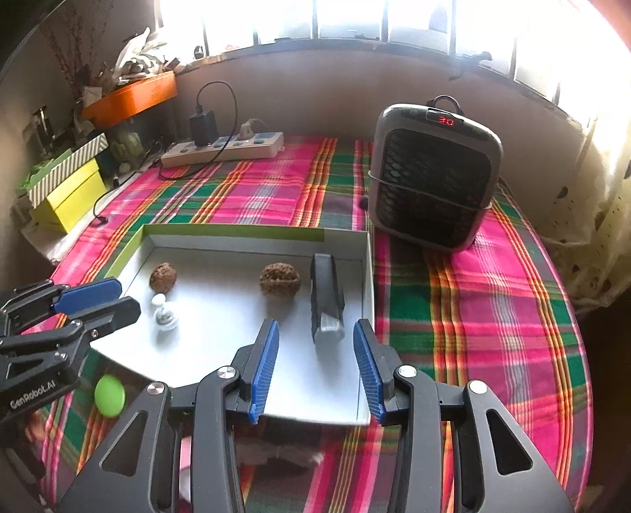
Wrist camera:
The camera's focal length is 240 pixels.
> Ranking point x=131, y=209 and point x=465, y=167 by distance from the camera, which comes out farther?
point x=131, y=209
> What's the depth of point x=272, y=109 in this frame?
0.453 m
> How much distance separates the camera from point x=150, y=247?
0.236 m
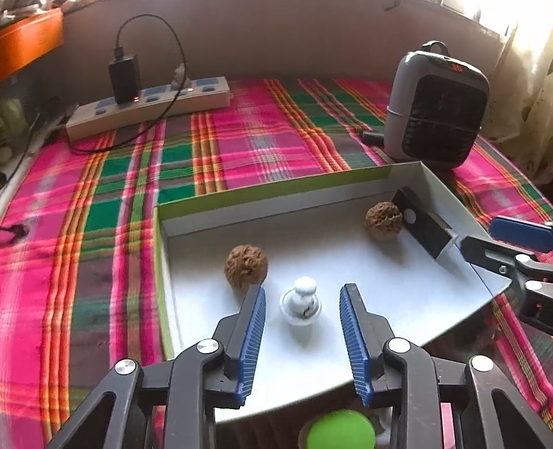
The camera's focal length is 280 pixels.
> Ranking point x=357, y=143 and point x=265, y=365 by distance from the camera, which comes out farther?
point x=357, y=143
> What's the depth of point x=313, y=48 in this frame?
0.463 m
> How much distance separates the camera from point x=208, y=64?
0.451 m
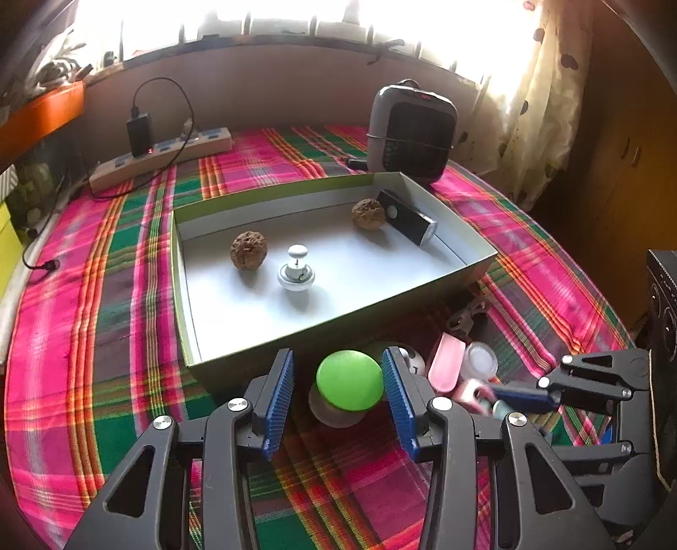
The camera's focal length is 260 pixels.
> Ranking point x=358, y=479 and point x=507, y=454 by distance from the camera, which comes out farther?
point x=358, y=479
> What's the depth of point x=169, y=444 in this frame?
0.054 m
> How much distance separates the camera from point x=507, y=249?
0.273 m
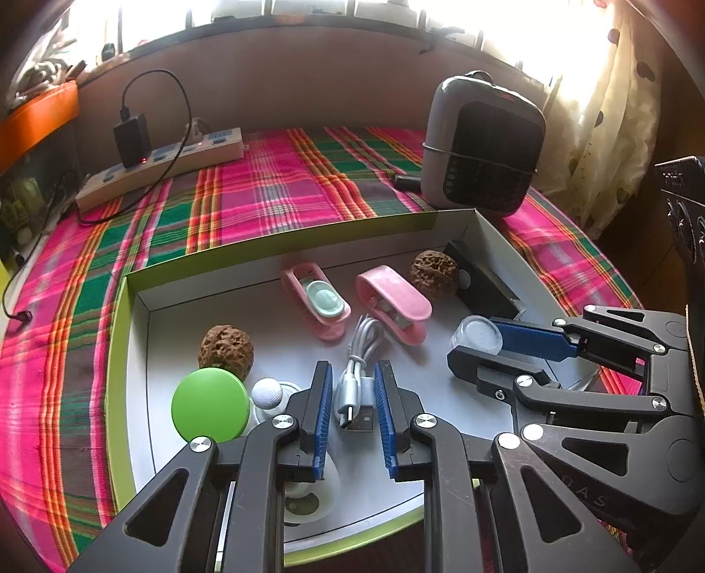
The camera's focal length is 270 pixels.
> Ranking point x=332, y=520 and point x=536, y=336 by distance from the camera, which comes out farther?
point x=536, y=336
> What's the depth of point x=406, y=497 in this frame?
0.096 m
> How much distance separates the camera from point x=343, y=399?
0.109 m
